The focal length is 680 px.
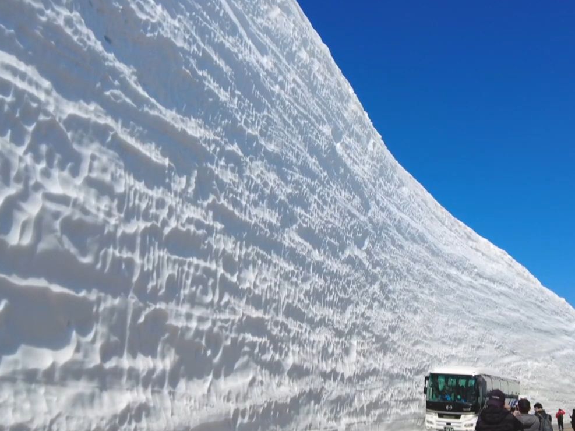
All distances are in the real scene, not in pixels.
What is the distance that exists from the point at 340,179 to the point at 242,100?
7658 mm

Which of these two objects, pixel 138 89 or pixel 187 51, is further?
pixel 187 51

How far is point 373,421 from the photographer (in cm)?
1916

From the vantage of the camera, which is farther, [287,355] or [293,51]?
[293,51]

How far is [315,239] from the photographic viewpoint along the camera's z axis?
16.9 metres

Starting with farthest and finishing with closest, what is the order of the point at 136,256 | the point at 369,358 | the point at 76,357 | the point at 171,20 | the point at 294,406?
the point at 369,358
the point at 294,406
the point at 171,20
the point at 136,256
the point at 76,357

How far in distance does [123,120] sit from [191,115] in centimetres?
231

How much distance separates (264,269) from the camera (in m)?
12.9

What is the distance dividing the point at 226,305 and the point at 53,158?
4.41 metres

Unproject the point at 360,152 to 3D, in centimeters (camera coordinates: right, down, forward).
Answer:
(273, -235, 2514)

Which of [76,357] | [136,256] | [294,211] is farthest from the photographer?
[294,211]

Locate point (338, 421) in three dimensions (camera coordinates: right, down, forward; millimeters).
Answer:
(1228, 4900, 16183)

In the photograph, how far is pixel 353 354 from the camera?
18262 millimetres

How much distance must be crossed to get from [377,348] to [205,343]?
1177cm

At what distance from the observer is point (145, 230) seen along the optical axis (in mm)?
8760

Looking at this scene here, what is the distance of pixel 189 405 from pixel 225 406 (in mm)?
1169

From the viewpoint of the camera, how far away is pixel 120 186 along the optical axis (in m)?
8.38

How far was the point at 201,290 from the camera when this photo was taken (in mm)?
10104

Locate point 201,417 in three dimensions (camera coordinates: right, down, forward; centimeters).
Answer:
(-116, 273, 927)

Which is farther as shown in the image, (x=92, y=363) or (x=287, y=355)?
(x=287, y=355)

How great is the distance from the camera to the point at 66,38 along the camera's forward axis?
7.98 m

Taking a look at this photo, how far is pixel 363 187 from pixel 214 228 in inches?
521

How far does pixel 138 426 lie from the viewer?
25.5ft
